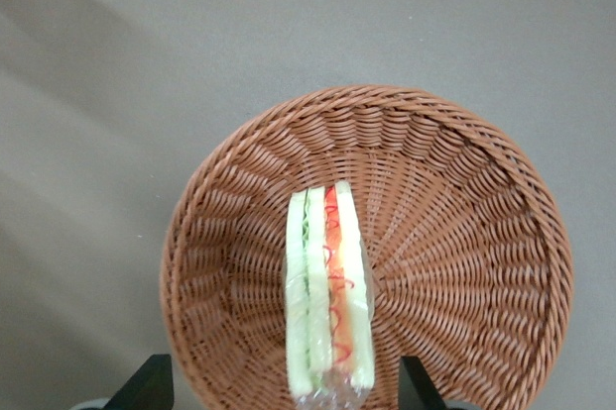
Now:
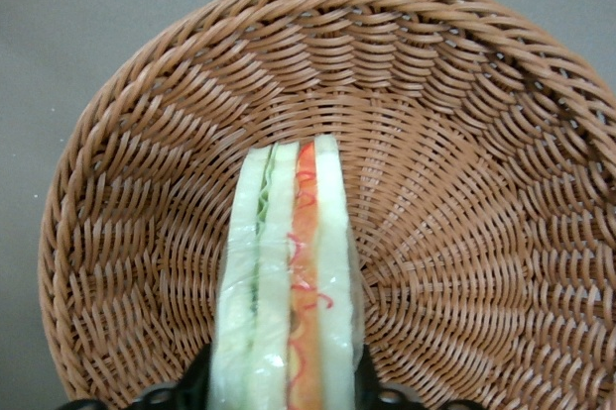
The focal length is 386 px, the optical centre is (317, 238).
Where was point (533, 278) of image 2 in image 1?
[492, 265]
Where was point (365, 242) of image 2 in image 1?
[373, 249]
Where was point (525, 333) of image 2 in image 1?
[491, 305]
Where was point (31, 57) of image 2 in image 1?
[138, 143]
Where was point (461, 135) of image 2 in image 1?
[431, 172]
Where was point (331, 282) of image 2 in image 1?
[353, 273]
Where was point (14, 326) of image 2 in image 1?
[125, 331]
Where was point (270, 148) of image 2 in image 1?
[306, 191]
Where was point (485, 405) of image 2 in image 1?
[469, 360]
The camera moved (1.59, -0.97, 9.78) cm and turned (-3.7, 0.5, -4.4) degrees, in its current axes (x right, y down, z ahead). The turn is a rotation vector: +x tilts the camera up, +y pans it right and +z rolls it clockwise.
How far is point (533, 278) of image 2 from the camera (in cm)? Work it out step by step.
Same point in image 1: (492, 265)
Lens distortion: small
Corrected for the turn = (492, 265) rotated by (3.7, -0.5, 4.4) degrees = (486, 253)
Disparity in x = 486 - 533 = -47 px
Pixels from centre = 486 - 317 = 169 px
Depth = (focal length * move right - pixels from centre * move ahead) / disparity = (386 * 1.59 - 169 * 9.78) / (-47) = (613.74 - 1652.82) / (-47) = -1039.08 / (-47) = 22.1 cm
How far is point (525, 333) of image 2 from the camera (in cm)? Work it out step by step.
Same point in image 1: (491, 305)
Lens distortion: small
Corrected for the turn = (491, 305) rotated by (3.7, -0.5, 4.4) degrees = (481, 292)
Disparity in x = 481 - 525 = -44 px
Pixels from centre = 481 - 317 = 164 px
Depth = (focal length * move right - pixels from centre * move ahead) / disparity = (386 * 1.59 - 164 * 9.78) / (-44) = (613.74 - 1603.92) / (-44) = -990.18 / (-44) = 22.5 cm
